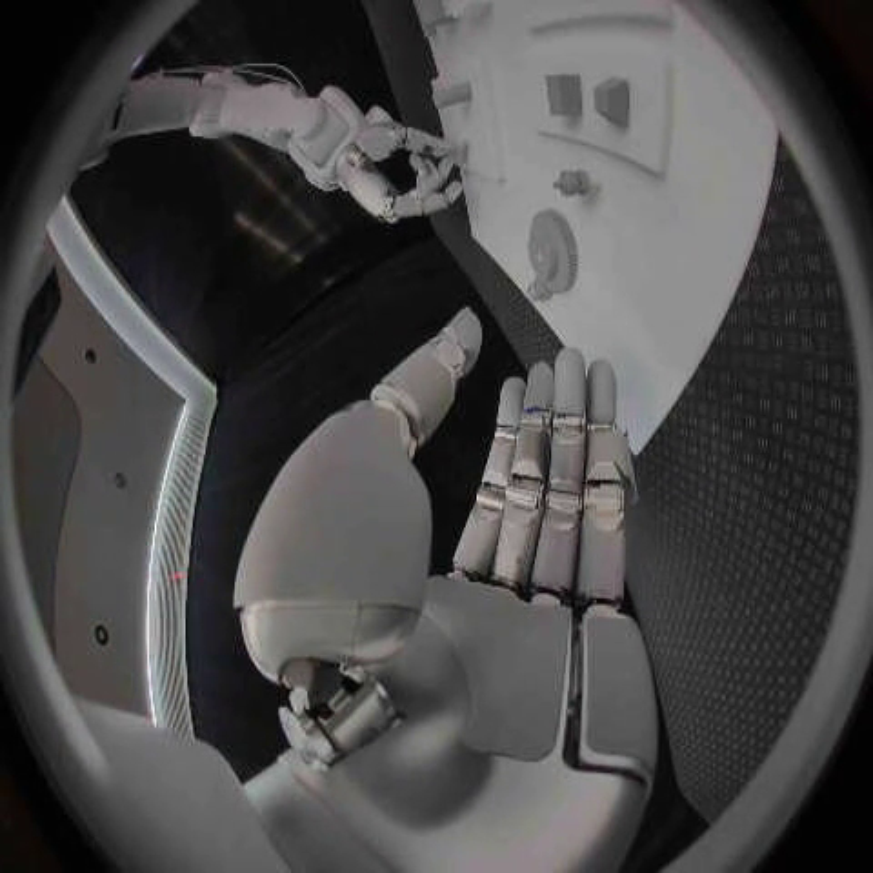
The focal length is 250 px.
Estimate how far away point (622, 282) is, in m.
0.127
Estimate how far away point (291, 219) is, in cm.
97.2
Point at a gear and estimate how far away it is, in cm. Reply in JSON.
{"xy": [551, 244], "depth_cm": 17.0}
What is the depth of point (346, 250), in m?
1.261
